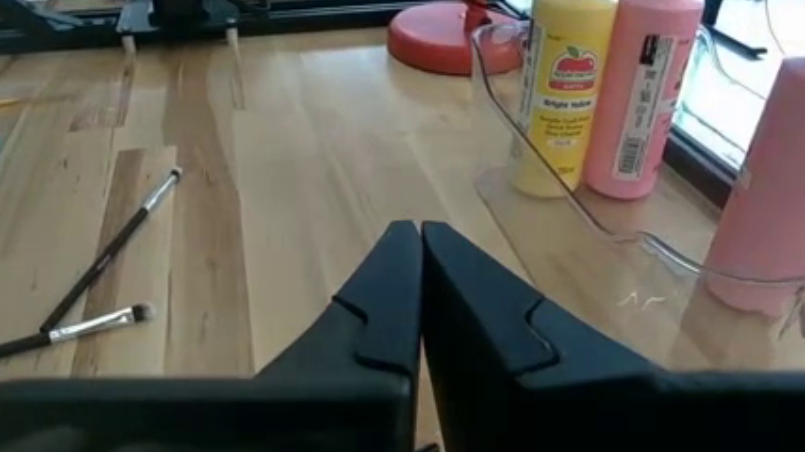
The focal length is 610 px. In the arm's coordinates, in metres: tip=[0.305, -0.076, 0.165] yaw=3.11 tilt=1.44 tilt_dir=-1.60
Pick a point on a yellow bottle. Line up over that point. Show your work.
Yellow bottle: pixel (572, 8)
Going straight down, the gripper lands: below the image
Gap right in the image ≈ 0.106 m
Gap up in the image ≈ 0.258 m
Image right, in the arm's axes = (cos(yaw), sin(yaw)) = (cos(3.11), sin(3.11)) = (-1.000, 0.032)
Image up, in the arm's axes = (-sin(yaw), cos(yaw)) = (-0.032, -1.000)
Move = gap right × image right + gap up × image up = 0.106 × (-1.000, 0.032) + 0.258 × (-0.032, -1.000) = (-0.114, -0.255) m
Target = tip + move = (0.305, -0.076) + (-0.114, -0.255) = (0.191, -0.331) m
Length of the move = √((-0.114)² + (-0.255)²) = 0.279 m
Lined up before the move (within 0.02 m)? 0.279 ≥ 0.02, so no
